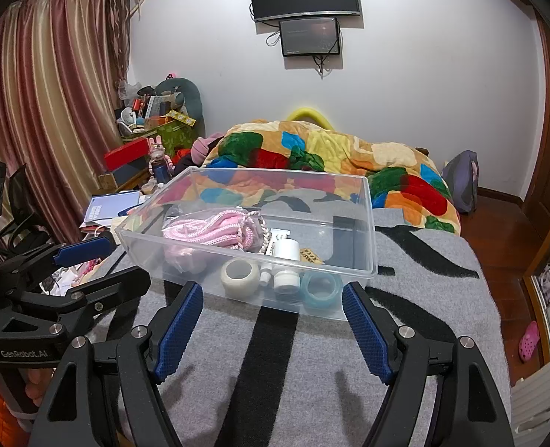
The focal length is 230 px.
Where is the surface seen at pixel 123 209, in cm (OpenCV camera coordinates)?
(-61.4, -6.0, 78.5)

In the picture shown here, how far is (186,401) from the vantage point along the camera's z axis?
133 mm

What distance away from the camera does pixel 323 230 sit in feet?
0.985

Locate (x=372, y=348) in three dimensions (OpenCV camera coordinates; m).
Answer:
(0.038, 0.047, 0.072)

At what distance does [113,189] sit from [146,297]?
1.121 meters

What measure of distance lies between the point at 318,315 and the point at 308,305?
1.7 cm

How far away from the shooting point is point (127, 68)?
4.826ft

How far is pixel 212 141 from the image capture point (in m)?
1.023

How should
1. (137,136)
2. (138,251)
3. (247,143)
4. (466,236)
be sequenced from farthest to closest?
(137,136) → (466,236) → (247,143) → (138,251)

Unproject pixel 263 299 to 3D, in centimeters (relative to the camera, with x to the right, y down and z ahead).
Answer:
(-1.0, 7.0, 20.3)

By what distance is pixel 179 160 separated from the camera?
3.522 ft

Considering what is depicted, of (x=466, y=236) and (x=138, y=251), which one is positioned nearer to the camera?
(x=138, y=251)

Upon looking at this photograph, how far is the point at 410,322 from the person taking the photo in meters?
0.176

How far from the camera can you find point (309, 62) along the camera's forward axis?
1.318 meters

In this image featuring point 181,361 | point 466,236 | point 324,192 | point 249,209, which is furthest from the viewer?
point 466,236

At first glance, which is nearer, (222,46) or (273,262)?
(273,262)

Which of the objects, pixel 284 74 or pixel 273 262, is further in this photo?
pixel 284 74

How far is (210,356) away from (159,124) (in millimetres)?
1773

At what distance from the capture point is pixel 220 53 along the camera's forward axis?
1396 mm

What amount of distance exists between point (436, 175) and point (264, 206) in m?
0.700

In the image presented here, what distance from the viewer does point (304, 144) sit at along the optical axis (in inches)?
32.45

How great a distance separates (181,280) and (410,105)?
1.763 metres

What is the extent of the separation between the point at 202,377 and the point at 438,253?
11.96 inches
